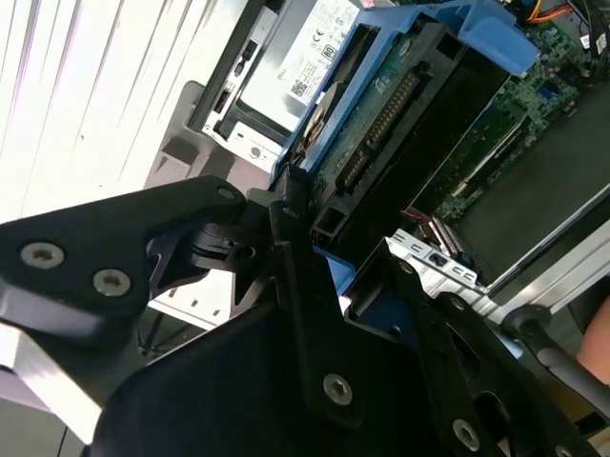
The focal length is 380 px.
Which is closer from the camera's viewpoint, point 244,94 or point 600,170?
point 244,94

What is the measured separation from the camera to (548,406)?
0.092 m

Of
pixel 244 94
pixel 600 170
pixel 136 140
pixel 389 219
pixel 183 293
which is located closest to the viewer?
pixel 389 219

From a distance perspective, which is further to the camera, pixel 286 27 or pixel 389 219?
pixel 286 27

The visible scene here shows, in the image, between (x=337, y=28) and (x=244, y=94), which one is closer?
(x=337, y=28)

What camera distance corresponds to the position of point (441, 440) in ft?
0.220

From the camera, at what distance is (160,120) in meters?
0.468

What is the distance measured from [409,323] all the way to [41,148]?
1.797ft

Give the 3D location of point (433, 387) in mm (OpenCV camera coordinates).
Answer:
(27, 34, 78)

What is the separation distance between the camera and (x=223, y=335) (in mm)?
74

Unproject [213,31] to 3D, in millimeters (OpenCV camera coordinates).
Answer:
(-100, -215, 416)

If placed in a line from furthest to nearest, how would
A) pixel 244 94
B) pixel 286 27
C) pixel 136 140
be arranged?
pixel 136 140 → pixel 244 94 → pixel 286 27

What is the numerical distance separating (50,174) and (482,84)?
56.0cm

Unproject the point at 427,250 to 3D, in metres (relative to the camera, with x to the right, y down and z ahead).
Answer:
(0.118, 0.024, 0.359)

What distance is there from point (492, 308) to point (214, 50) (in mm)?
586

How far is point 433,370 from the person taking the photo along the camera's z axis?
3.25 inches

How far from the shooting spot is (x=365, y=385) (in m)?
0.070

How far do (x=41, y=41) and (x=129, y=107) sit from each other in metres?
0.109

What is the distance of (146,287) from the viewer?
0.238 feet

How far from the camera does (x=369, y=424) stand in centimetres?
6.8

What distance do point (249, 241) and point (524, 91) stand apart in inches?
17.63

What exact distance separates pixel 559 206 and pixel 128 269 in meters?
0.410

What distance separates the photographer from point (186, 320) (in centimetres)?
65.0
